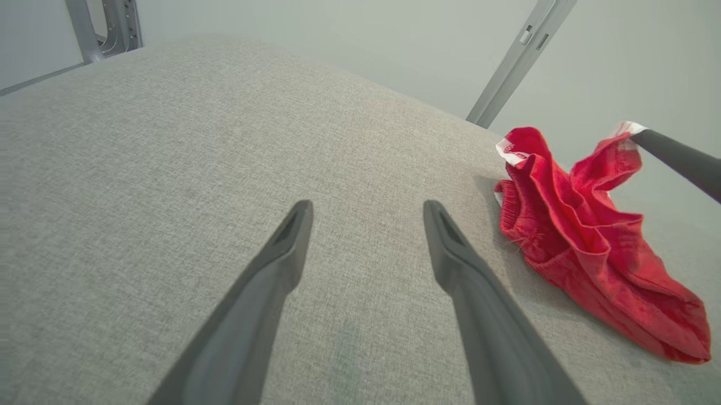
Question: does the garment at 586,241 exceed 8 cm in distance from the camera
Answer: yes

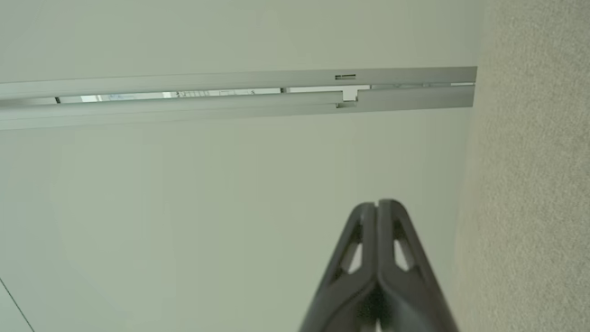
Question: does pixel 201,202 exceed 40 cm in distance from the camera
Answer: yes

